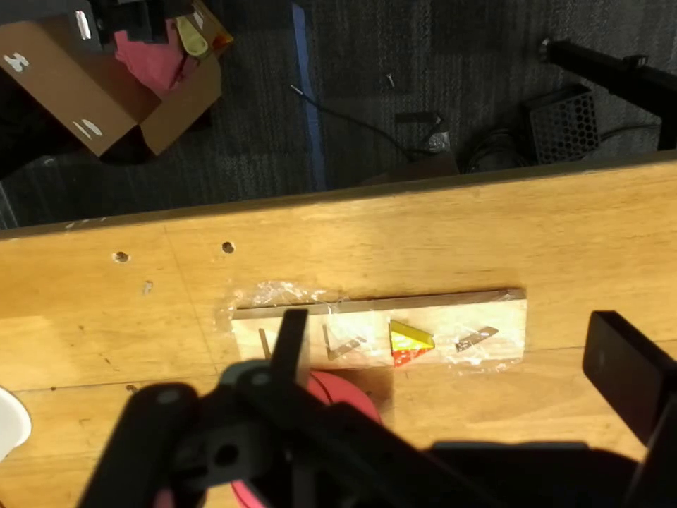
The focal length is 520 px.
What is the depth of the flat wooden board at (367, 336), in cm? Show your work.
Real size ≈ 21.5 cm
Endpoints: (237, 346), (525, 326)
Size in the image = √((525 − 237)² + (346 − 326)²) = 289 px
Depth = focal length × real size ÷ size in the image = 520 × 21.5 ÷ 289 = 38.7 cm
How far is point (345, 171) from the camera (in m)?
1.266
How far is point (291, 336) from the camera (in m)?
0.136
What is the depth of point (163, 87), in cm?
111.2
